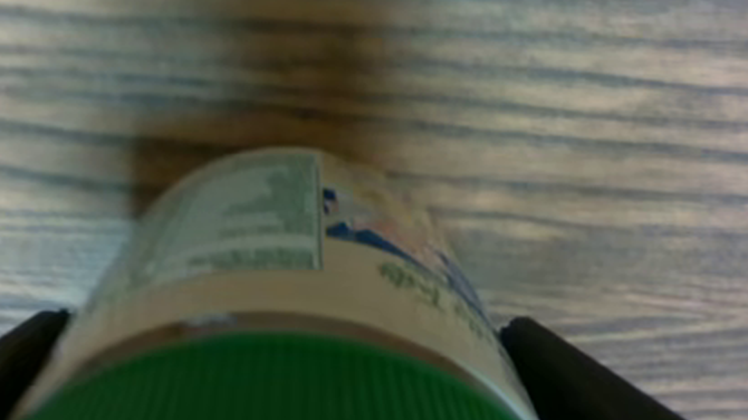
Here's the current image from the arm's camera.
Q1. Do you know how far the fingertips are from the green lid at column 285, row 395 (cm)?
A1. 3.5 centimeters

